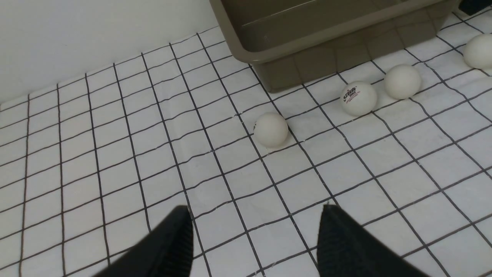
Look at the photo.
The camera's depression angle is 52°.
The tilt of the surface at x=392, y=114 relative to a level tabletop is 0°.
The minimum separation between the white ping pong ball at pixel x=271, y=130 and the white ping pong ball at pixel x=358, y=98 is 7cm.
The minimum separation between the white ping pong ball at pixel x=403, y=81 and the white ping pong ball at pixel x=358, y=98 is 2cm.
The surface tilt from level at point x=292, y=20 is 0°.
